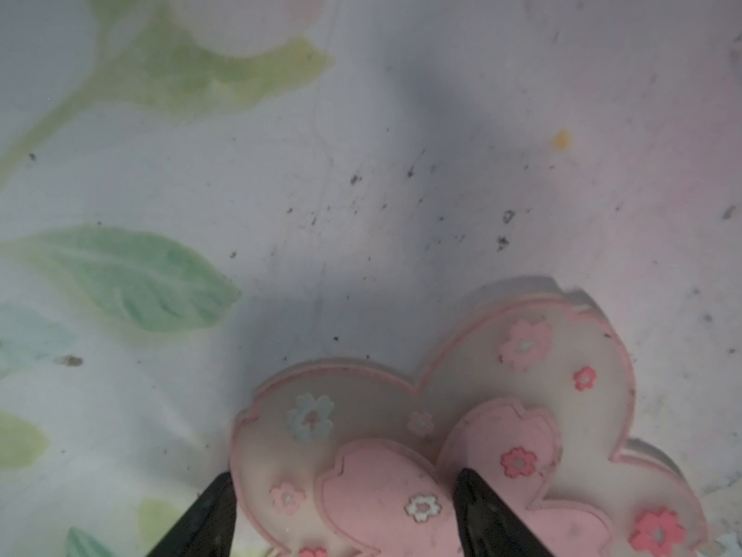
Tell me whether the pink-white flowery coaster at (x=392, y=486) sits left of the fingers. Return a boolean. Answer: False
In the gripper frame, what's the up/down move from the current aim to the pink-white flowery coaster at (x=392, y=486)? (Unit: meters) Answer in a sentence. Answer: You need 0.003 meters down.
